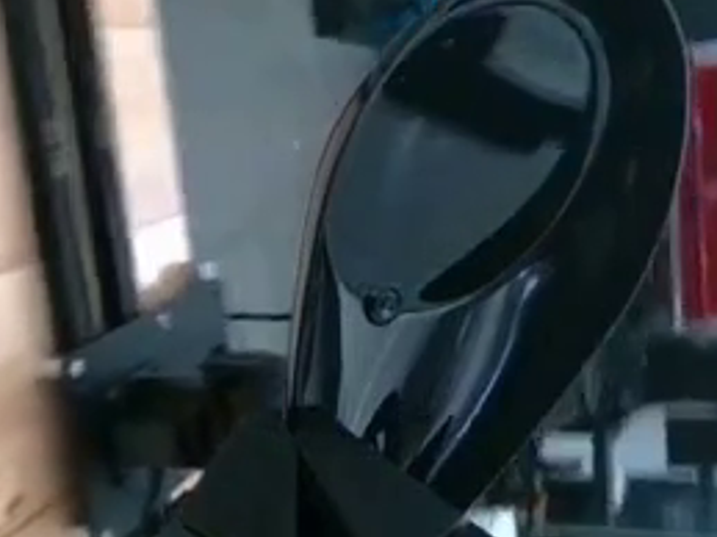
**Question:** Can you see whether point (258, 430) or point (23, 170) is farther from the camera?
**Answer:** Of point (258, 430) and point (23, 170), the one farther from the camera is point (23, 170).

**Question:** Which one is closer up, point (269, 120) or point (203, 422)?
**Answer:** Of point (269, 120) and point (203, 422), the shallower in depth is point (203, 422).

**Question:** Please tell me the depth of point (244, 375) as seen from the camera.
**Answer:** Along the camera's viewing axis, point (244, 375) is 509 millimeters out.

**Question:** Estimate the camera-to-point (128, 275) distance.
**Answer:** Point (128, 275) lies at roughly 561 millimeters from the camera.

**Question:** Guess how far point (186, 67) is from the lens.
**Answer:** From the lens, point (186, 67) is about 2389 millimeters away.

